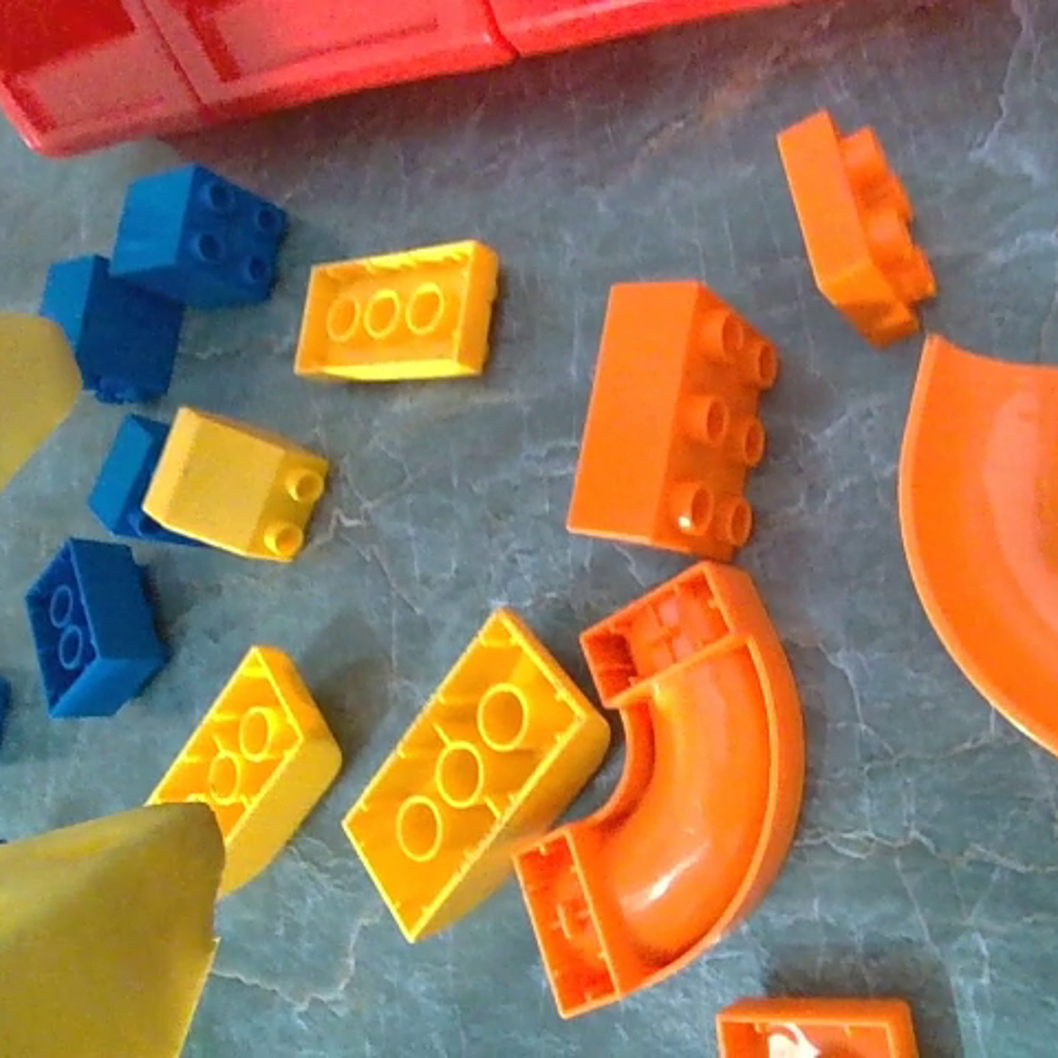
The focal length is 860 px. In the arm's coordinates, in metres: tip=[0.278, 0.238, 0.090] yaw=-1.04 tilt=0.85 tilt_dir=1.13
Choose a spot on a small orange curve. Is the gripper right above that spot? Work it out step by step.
Small orange curve: pixel (633, 887)
Where the gripper would land: (880, 793)
Error right in the picture ~ -0.044 m
Error up in the picture ~ -0.017 m
Picture right, in the arm's axes = (cos(yaw), sin(yaw)) = (cos(-1.04), sin(-1.04)) = (0.506, -0.862)
Picture up, in the arm's axes = (-sin(yaw), cos(yaw)) = (0.862, 0.506)
Move = error right * picture right + error up * picture up = -0.044 * (0.506, -0.862) + (-0.017) * (0.862, 0.506) = (-0.037, 0.029) m
Goal = tip + move = (0.278, 0.238) + (-0.037, 0.029) = (0.241, 0.267) m
Distance to move = sqrt((-0.037)**2 + 0.029**2) = 0.047 m
Lined up (within 0.02 m)? 0.047 >= 0.02, so no
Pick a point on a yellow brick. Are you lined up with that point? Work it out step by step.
Yellow brick: pixel (505, 743)
Where the gripper would land: (880, 793)
Error right in the picture ~ -0.068 m
Error up in the picture ~ 0.009 m
Picture right, in the arm's axes = (cos(yaw), sin(yaw)) = (cos(-1.04), sin(-1.04)) = (0.506, -0.862)
Picture up, in the arm's axes = (-sin(yaw), cos(yaw)) = (0.862, 0.506)
Move = error right * picture right + error up * picture up = -0.068 * (0.506, -0.862) + 0.009 * (0.862, 0.506) = (-0.027, 0.063) m
Goal = tip + move = (0.278, 0.238) + (-0.027, 0.063) = (0.251, 0.301) m
Distance to move = sqrt((-0.027)**2 + 0.063**2) = 0.069 m
Lined up (within 0.02 m)? 0.069 >= 0.02, so no
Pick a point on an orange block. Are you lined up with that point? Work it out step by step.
Orange block: pixel (673, 439)
Where the gripper would land: (880, 793)
Error right in the picture ~ -0.023 m
Error up in the picture ~ 0.061 m
Picture right, in the arm's axes = (cos(yaw), sin(yaw)) = (cos(-1.04), sin(-1.04)) = (0.506, -0.862)
Picture up, in the arm's axes = (-sin(yaw), cos(yaw)) = (0.862, 0.506)
Move = error right * picture right + error up * picture up = -0.023 * (0.506, -0.862) + 0.061 * (0.862, 0.506) = (0.041, 0.051) m
Goal = tip + move = (0.278, 0.238) + (0.041, 0.051) = (0.319, 0.289) m
Distance to move = sqrt(0.041**2 + 0.051**2) = 0.065 m
Lined up (within 0.02 m)? 0.065 >= 0.02, so no
